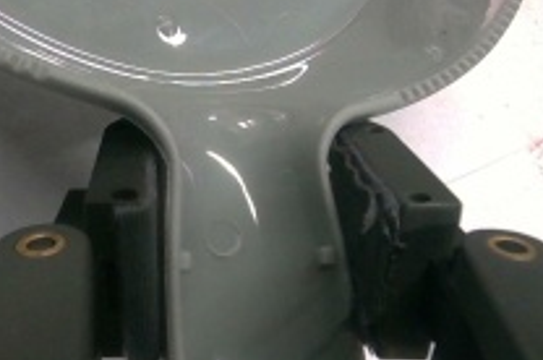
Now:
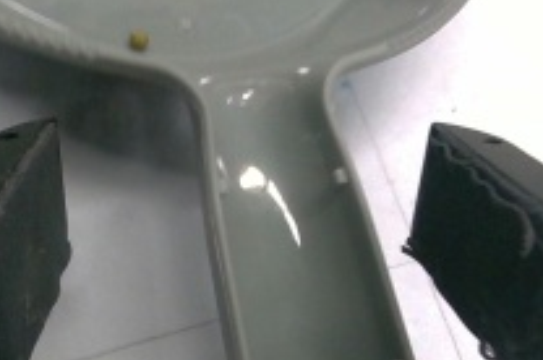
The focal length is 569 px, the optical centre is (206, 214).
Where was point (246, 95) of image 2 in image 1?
moved
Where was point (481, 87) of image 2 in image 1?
hidden
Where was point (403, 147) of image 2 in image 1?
hidden
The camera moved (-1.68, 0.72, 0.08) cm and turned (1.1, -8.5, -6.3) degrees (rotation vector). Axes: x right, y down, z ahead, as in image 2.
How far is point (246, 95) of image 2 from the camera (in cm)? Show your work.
In image 1: it moved, so can't triangulate
Depth ≈ 10.4 cm
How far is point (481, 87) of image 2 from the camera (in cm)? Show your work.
In image 1: hidden, so can't triangulate
Depth ≈ 16.4 cm
